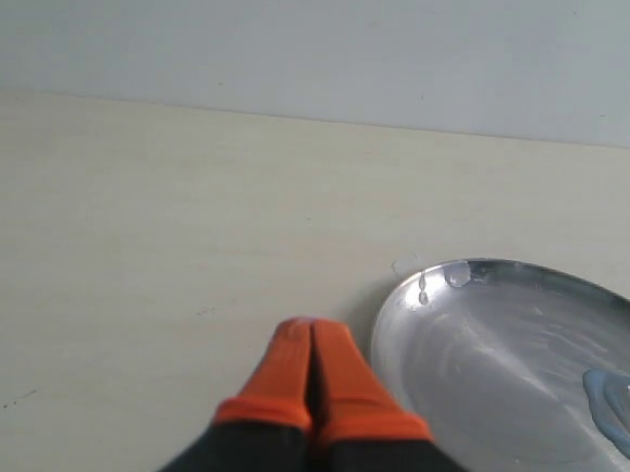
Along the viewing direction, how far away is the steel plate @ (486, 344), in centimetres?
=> Around 37.8 centimetres.
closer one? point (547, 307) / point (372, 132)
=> Point (547, 307).
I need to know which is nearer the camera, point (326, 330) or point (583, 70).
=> Point (326, 330).
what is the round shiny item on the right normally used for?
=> it's normally used for holding or serving food.
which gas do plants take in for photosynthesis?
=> carbon dioxide
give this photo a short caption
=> orange gripper near a metal plate
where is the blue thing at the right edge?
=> on the round silver dish
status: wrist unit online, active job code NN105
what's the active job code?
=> the active job code is NN105.
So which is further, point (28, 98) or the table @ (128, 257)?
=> Point (28, 98).
